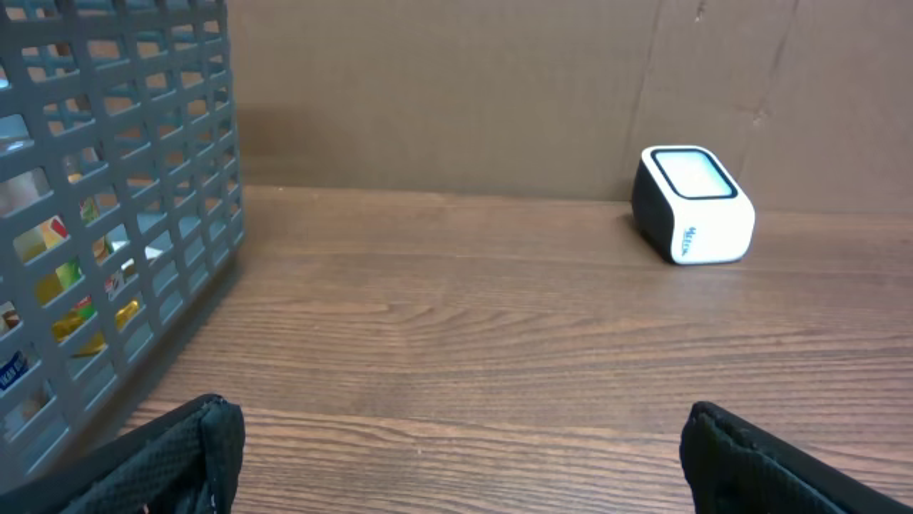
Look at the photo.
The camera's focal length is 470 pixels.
Give the distance from the end effector fingertips to the grey basket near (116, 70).

about 25.8 centimetres

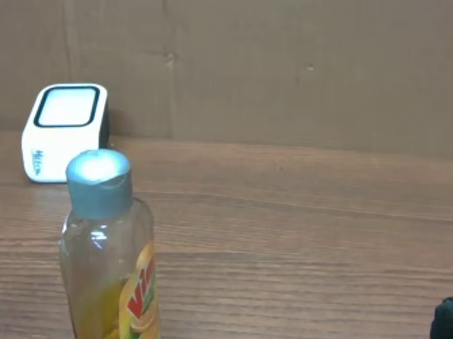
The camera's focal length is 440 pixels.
Give the distance from the end effector fingertips to the yellow bottle.

about 13.4 centimetres

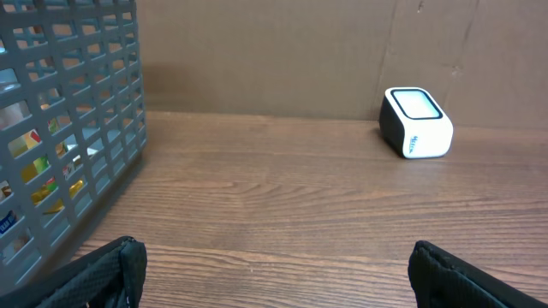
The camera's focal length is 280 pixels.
Give the distance from the end effector fingertips to the grey basket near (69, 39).

about 25.9 centimetres

